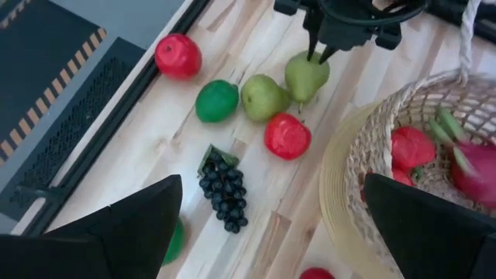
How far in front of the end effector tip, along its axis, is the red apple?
290 mm

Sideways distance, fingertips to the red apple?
right 48 mm

